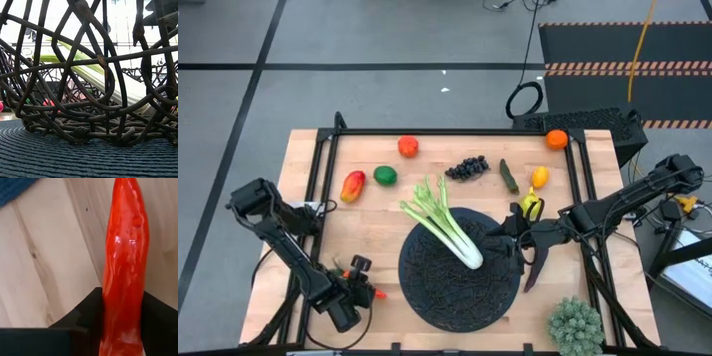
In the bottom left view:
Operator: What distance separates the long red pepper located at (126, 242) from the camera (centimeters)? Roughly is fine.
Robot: 8 cm
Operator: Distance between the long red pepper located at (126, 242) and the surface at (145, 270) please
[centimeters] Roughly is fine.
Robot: 2 cm
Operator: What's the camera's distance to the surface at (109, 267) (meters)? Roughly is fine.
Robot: 0.08 m
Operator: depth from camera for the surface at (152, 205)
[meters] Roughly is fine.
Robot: 0.10 m
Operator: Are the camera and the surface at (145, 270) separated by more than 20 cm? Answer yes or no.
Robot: No
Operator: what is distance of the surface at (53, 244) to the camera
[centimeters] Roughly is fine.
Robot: 12 cm
